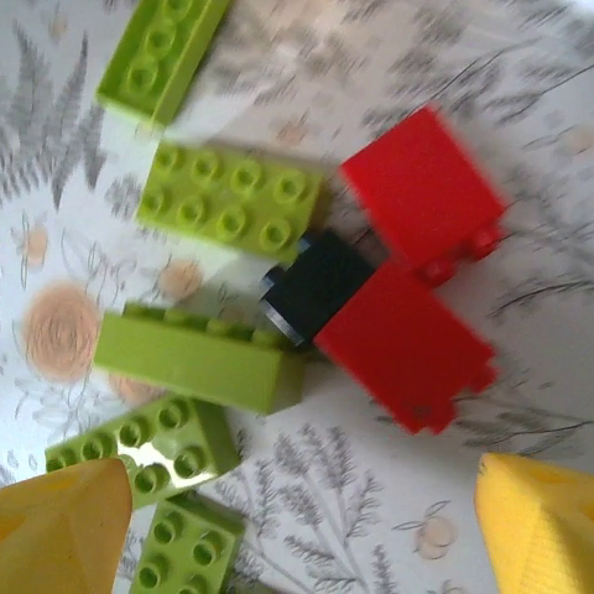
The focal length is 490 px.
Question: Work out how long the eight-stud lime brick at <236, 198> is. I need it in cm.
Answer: roughly 6.5 centimeters

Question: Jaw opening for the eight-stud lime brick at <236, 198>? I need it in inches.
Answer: roughly 1.2 inches

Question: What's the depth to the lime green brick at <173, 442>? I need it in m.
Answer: roughly 0.160 meters

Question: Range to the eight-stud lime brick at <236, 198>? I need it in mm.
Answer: roughly 162 millimeters

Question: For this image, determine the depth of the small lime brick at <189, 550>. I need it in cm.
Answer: roughly 16.1 centimeters

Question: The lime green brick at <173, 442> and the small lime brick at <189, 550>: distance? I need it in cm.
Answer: roughly 3.7 centimeters

